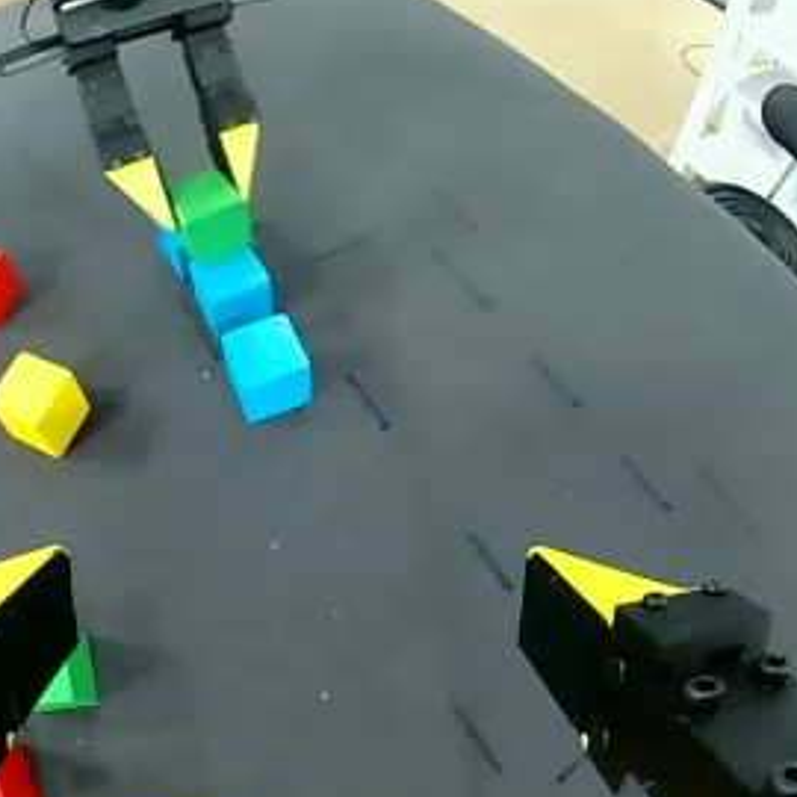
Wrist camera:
Operator: If a crop mistakenly cut the blue cube at 264,358 out of the photo, which half was kept, left or right?
a) right
b) left
Robot: a
Operator: With y growing downward, would a filter keeping objects whose y is smaller than the y of the blue cube at 264,358 keep the green cube at 214,214?
a) no
b) yes
Robot: b
